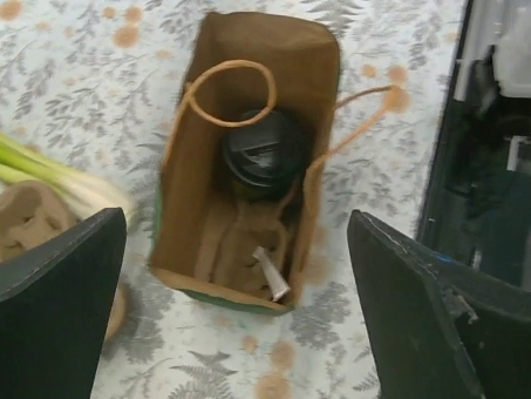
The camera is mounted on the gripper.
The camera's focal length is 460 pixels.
Q1. For the paper bag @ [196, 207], what's the left/right correction for the gripper?
A1. 4.6 cm left

Q2. Before grasping the black lid @ [266, 154], should you move the gripper right? Yes or no?
A2. Yes

Q3. Suppose you drive the end effector forward by 40 cm. Would you still come up short of the paper bag? Yes or no?
A3. No

